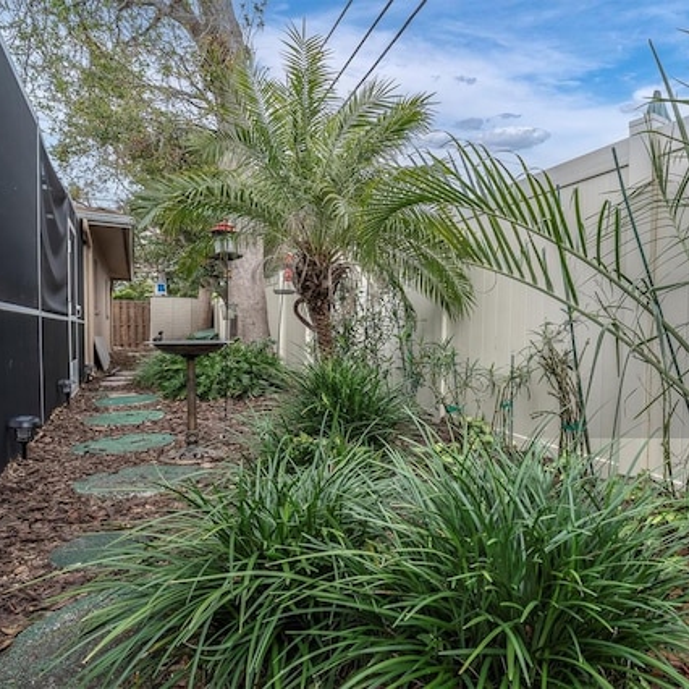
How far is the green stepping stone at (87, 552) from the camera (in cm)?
249.8
